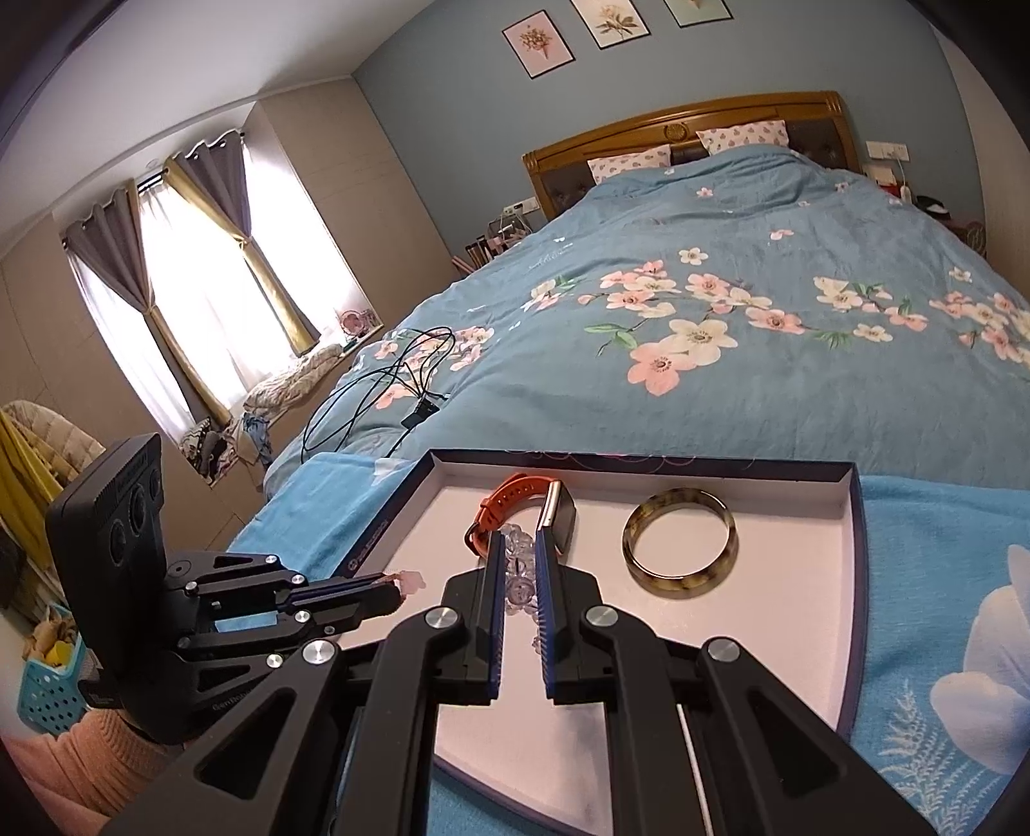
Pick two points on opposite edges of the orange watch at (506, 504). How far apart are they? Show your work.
True span ~ 6.3 cm
Edges: (468, 545), (535, 475)
Apparent span = sqrt((535 - 468)**2 + (545 - 475)**2) = 97 px
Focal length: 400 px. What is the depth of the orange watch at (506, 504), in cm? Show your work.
Depth = focal length * true span / apparent span = 400 * 6.3 / 97 = 26.0 cm
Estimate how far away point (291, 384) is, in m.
1.945
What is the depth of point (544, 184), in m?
1.925
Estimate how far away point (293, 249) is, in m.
2.048
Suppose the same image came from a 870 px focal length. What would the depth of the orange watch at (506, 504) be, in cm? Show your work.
Depth = focal length * true span / apparent span = 870 * 6.3 / 97 = 56.5 cm
